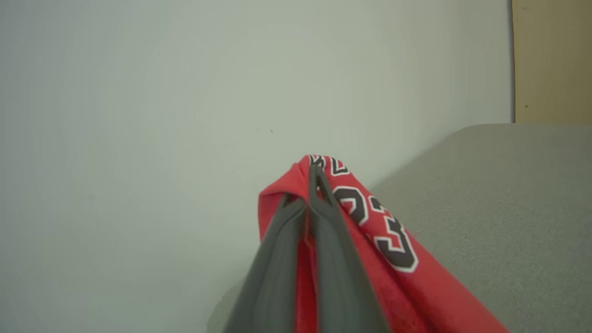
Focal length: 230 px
Q: From where this photo was taken, how far away is pixel <472, 226>? Answer in inches. Just the number.
A: 13.1
Q: Between pixel <500, 50> and pixel <161, 84>, which is nearer the lens?
A: pixel <161, 84>
Q: how far away is pixel <240, 29> from the camera in this shot
Answer in inches. Just the number.
A: 15.1
Q: Give the depth of pixel <83, 89> relative to the camera. Answer in inches. Just the number.
A: 11.6
